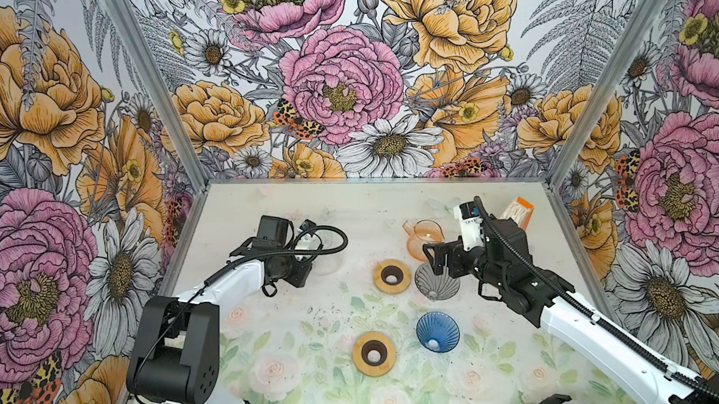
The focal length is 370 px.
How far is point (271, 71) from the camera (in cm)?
98.7
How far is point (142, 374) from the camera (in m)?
0.454
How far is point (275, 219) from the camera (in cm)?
75.0
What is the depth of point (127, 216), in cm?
89.5
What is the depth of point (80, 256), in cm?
74.1
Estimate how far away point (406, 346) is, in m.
0.887
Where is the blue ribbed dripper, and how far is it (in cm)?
(438, 332), 88.3 cm
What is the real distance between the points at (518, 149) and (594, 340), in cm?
81.5
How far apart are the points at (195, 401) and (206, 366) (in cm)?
4.0
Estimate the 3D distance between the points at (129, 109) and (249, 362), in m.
0.672
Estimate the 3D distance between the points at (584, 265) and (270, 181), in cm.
102.1
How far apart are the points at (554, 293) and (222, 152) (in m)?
1.026
